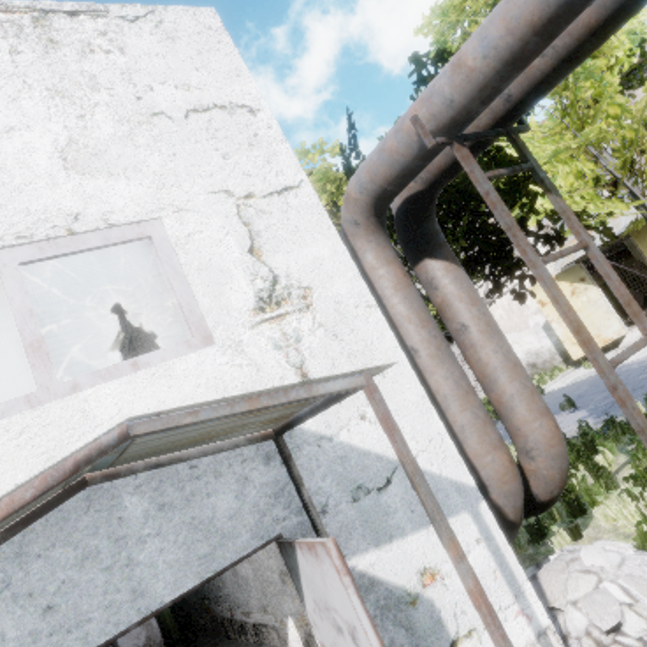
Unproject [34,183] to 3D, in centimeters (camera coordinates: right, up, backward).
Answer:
(-252, 123, -464)

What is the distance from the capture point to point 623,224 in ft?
80.6

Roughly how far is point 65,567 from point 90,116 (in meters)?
3.87

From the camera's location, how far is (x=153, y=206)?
512cm

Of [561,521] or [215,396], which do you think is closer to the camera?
[215,396]

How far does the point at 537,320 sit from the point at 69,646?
98.3 ft

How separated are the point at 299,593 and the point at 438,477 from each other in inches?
67.9

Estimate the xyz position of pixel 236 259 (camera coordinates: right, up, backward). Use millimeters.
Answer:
(-845, 643, -5338)

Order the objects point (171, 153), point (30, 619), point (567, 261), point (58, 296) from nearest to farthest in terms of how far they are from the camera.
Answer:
1. point (30, 619)
2. point (171, 153)
3. point (58, 296)
4. point (567, 261)

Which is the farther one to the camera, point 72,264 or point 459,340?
point 72,264

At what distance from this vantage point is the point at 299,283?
5586mm

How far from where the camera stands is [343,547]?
4791mm

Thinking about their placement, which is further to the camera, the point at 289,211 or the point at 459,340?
the point at 459,340

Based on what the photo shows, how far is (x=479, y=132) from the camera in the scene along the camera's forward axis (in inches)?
233

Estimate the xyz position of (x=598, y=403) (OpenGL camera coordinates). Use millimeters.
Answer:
(7854, -2148, -17065)

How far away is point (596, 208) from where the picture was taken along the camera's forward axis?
844cm

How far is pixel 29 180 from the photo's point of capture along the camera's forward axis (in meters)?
4.63

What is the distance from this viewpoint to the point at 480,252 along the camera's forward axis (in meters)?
12.7

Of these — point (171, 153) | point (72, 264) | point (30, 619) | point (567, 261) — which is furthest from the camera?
point (567, 261)

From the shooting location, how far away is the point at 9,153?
4632 mm

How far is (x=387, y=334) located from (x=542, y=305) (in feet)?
78.4

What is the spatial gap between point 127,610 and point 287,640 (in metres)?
6.67

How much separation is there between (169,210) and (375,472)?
3.04 meters
